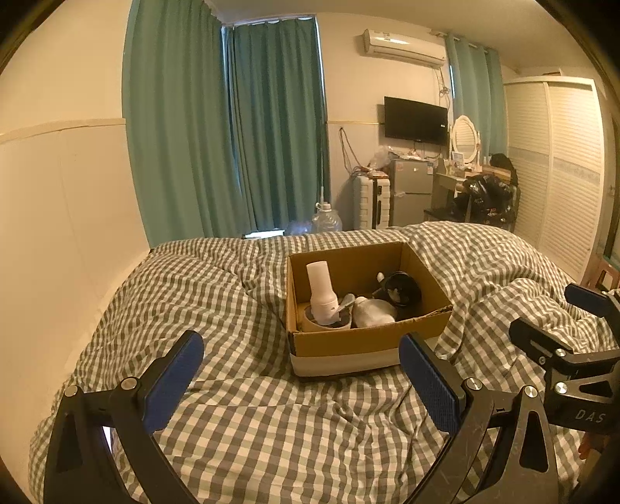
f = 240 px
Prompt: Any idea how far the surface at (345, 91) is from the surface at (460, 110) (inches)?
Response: Roughly 53.2 inches.

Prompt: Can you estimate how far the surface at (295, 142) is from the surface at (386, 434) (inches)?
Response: Roughly 89.8 inches.

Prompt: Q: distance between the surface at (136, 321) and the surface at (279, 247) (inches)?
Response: Roughly 16.1 inches.

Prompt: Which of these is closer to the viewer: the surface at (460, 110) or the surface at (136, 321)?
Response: The surface at (136, 321).

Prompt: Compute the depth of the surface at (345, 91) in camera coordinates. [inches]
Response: Roughly 74.0 inches.

